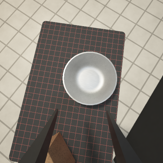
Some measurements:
1. Work out how far the surface at x=144, y=161 is from the camera's viewpoint. (in centimetres) Digits only.
49.2
2. At what distance from the camera does the box @ x=59, y=151 appear? (in centimetres) Digits only.
18.1
3. Work out how far the surface at x=38, y=104 is from the camera's viewpoint. (in centimetres) Digits only.
24.0
4. What's the distance to the bowl @ x=89, y=78 from the camera position? (in centimetres) Digits only.
24.3
5. Less than 40 cm from the camera: is that where the surface at x=107, y=19 is?
Yes.
6. Please determine how far apart the bowl @ x=89, y=78 and the surface at x=27, y=38 are. (in centimetres) Digits only.
22.5
7. Let me know the depth of the surface at x=18, y=24. (in centimetres) Digits only.
27.8
